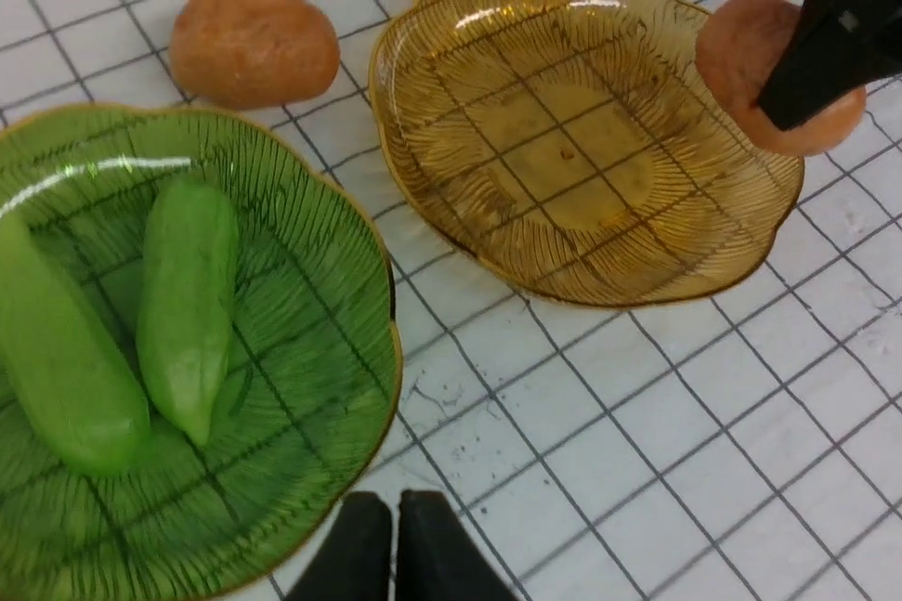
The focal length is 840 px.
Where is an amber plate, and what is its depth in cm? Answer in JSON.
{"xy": [575, 163], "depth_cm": 51.4}
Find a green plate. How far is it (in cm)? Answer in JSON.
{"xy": [63, 542], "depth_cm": 37.1}
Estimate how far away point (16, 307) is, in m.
0.37
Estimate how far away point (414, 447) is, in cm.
41.9
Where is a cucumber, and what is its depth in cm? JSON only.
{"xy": [75, 386], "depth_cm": 36.2}
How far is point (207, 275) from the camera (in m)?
0.39
